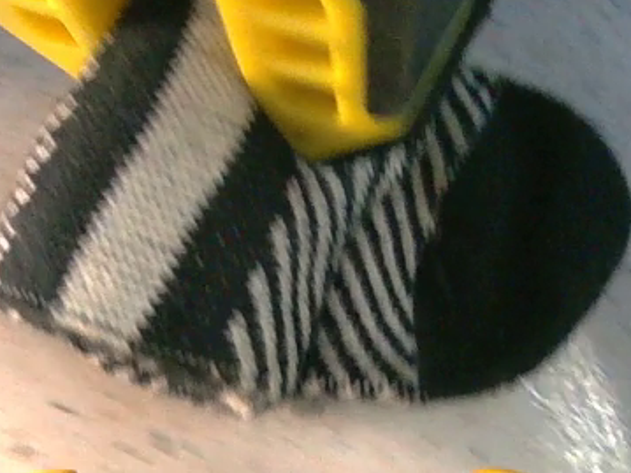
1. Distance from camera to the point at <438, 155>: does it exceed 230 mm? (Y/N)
N
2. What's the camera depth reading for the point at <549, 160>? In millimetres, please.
roughly 148 mm
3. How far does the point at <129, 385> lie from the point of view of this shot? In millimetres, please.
roughly 128 mm
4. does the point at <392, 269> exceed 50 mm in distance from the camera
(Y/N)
Y
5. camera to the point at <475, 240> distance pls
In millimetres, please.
roughly 139 mm
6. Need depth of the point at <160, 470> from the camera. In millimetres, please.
roughly 123 mm
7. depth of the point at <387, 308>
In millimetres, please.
roughly 132 mm
